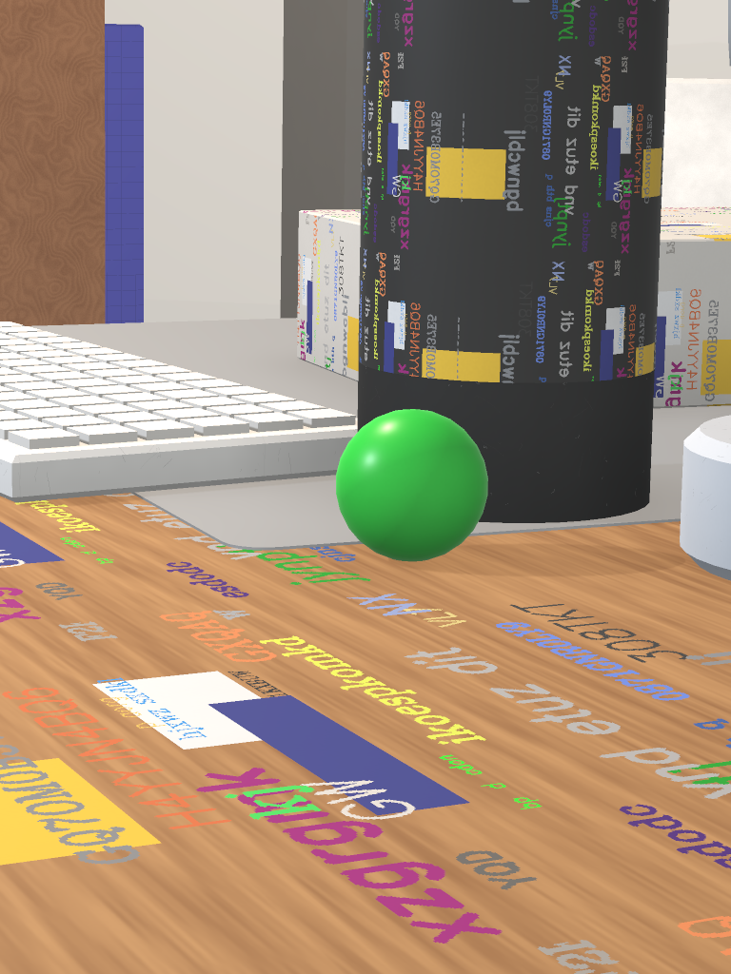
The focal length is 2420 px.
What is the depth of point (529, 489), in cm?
68.3
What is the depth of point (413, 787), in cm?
44.2
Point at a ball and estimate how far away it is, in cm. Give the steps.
Location: (411, 485)
Opposite edges: (336, 485), (487, 485)
Apparent size = 487 − 336 = 151 px
Real size ≈ 3.9 cm
Depth = focal length × real size ÷ apparent size = 2420 × 3.9 ÷ 151 = 62.5 cm
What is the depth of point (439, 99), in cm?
66.9
